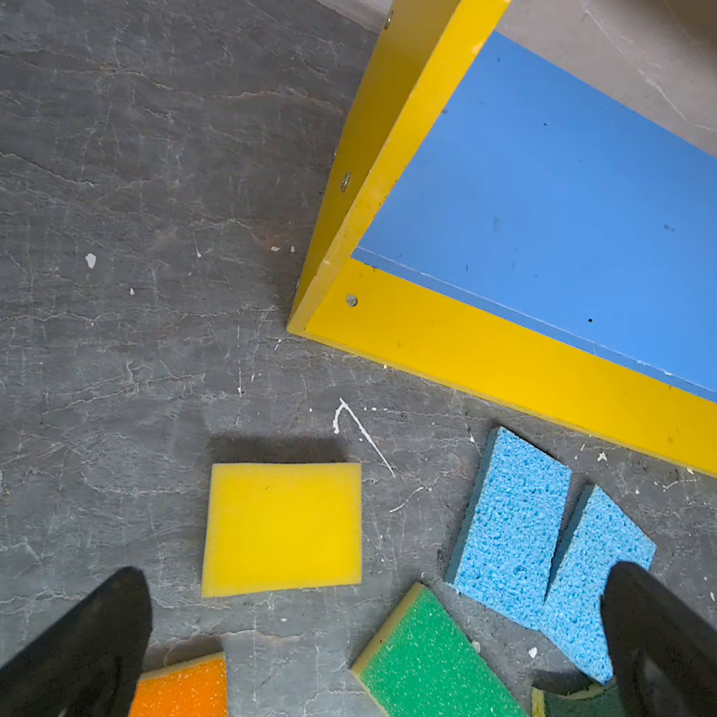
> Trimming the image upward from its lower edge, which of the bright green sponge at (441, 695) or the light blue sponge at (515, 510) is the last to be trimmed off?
the light blue sponge
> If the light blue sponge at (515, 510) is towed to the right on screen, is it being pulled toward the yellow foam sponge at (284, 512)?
no
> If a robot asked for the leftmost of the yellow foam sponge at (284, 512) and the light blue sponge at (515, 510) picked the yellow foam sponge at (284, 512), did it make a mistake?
no
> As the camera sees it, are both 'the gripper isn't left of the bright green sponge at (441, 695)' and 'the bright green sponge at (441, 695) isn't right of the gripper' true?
no
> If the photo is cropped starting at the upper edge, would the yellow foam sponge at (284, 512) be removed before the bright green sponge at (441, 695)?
yes
